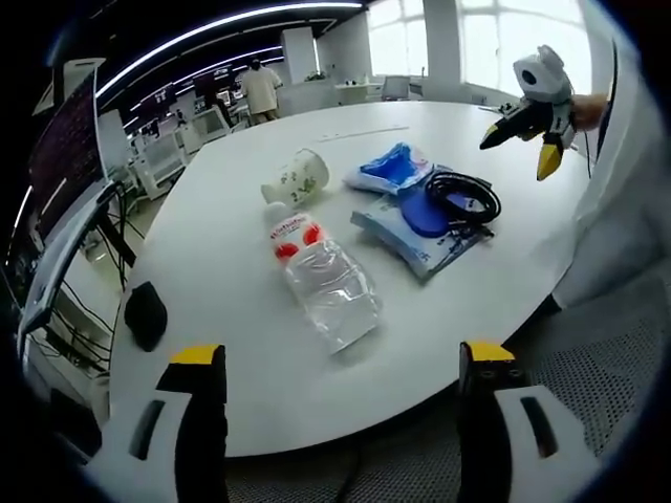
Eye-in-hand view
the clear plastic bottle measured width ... 5.0 centimeters.
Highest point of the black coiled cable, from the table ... 2.7 centimeters.
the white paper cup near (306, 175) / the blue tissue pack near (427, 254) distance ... 18.1 centimeters.
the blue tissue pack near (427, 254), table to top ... 2.6 centimeters.
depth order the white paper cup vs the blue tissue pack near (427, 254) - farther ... The white paper cup.
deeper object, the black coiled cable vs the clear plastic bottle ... The black coiled cable.
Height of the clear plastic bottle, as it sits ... 5.6 centimeters.
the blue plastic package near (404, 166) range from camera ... 32.5 centimeters.
